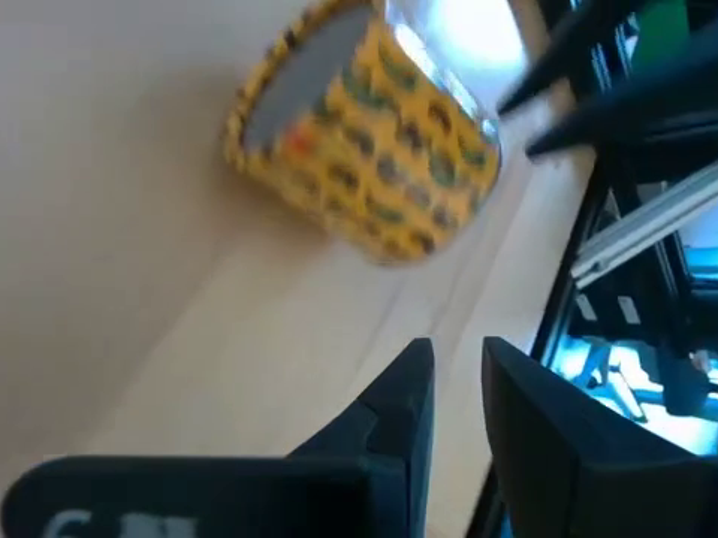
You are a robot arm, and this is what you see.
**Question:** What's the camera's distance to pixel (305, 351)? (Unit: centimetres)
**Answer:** 17.4 cm

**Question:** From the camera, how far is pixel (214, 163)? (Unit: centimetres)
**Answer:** 15.0 cm

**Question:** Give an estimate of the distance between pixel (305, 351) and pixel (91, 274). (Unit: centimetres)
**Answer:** 7.2 cm

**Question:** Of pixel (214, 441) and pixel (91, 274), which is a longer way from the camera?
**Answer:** pixel (214, 441)

